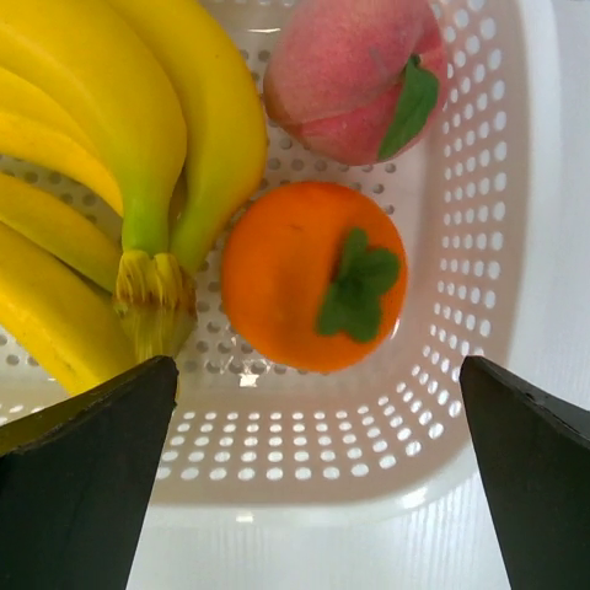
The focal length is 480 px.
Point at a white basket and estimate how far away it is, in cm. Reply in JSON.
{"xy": [273, 443], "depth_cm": 22.2}
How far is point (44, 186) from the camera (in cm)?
23.9
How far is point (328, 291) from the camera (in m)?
0.195
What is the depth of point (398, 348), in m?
0.253
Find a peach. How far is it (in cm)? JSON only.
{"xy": [333, 80], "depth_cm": 18.7}
